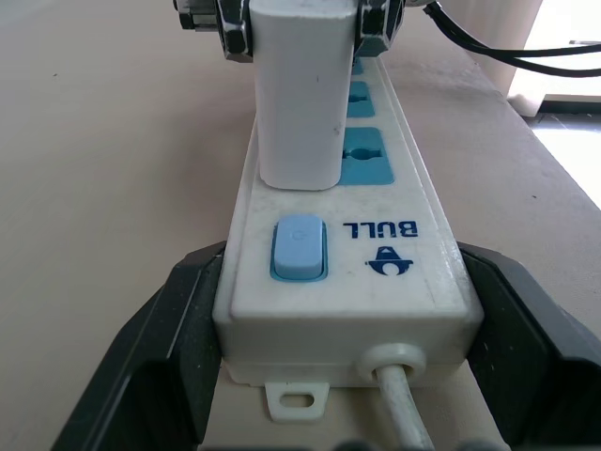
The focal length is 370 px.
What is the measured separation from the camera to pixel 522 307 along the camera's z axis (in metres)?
0.066

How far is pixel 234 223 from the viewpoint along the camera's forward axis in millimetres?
98

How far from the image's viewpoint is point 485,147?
187 millimetres

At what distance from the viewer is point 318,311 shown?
0.077 m

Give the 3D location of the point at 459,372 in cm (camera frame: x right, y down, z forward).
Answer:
(4.3, 3.9, 9.9)

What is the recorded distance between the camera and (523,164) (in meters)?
0.176

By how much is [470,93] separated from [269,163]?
191 millimetres

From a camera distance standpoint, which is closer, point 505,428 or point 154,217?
point 505,428

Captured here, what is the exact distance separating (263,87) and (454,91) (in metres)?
0.192

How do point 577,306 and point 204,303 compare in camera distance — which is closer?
point 204,303

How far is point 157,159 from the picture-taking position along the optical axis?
0.569 ft

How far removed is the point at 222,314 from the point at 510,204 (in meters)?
0.133

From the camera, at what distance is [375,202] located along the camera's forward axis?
101 millimetres

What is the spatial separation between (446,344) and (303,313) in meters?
0.033

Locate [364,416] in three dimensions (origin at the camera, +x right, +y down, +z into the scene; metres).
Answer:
(0.016, 0.048, 0.093)

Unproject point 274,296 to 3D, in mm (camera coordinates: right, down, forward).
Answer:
(-6, 15, 79)

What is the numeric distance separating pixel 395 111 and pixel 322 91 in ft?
0.217

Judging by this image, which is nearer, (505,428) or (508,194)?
(505,428)

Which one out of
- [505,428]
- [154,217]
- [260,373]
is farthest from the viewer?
[154,217]

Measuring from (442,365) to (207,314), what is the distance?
55 mm

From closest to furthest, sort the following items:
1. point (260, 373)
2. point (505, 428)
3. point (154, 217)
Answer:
point (505, 428) → point (260, 373) → point (154, 217)

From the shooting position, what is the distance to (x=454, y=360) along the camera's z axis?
85 mm

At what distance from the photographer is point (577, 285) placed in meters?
0.122
